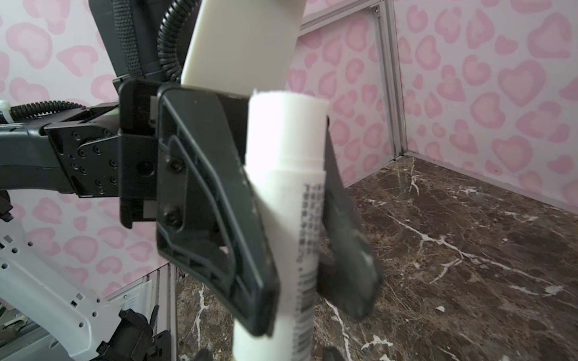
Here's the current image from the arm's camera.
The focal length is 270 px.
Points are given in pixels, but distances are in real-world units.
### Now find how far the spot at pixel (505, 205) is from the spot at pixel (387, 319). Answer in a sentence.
The spot at pixel (387, 319) and the spot at pixel (505, 205) sit about 32.3 centimetres from each other.

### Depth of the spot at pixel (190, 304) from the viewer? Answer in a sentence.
The distance between the lens and the spot at pixel (190, 304) is 56.4 centimetres.

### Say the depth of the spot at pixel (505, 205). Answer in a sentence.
The spot at pixel (505, 205) has a depth from the camera of 55.1 centimetres.

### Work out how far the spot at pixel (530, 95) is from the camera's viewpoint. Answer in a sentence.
From the look of it, the spot at pixel (530, 95) is 51.9 centimetres from the camera.

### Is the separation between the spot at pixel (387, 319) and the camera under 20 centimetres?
nope

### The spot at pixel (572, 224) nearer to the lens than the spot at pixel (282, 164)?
nope

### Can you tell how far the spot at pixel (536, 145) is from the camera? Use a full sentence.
The distance between the camera and the spot at pixel (536, 145) comes out to 54.1 centimetres.

